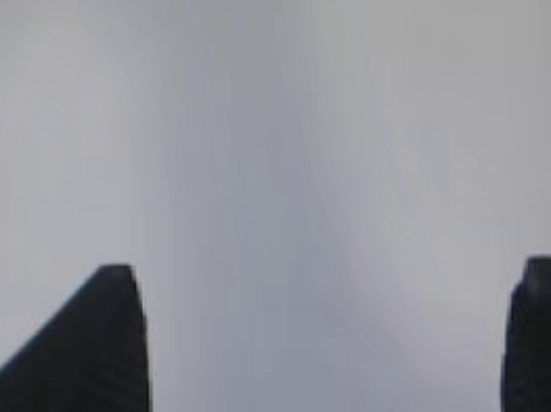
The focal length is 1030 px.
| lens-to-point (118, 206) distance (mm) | 315 |
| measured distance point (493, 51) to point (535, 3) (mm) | 18 |
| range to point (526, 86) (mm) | 296 |
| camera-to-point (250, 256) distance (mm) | 315 |
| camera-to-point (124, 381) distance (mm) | 109 |
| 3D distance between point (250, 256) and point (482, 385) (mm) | 80 |
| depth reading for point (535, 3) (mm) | 291 |
